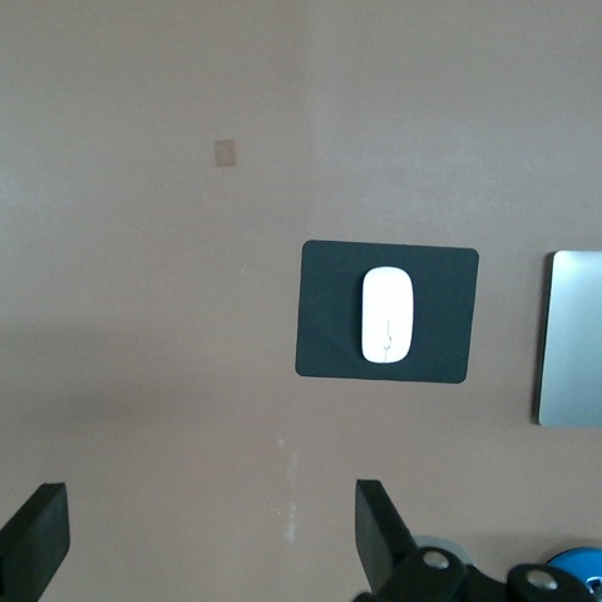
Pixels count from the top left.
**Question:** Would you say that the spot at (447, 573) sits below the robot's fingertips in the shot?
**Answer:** Yes

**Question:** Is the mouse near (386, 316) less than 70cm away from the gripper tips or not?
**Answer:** Yes

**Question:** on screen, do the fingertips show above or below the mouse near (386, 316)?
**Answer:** Below

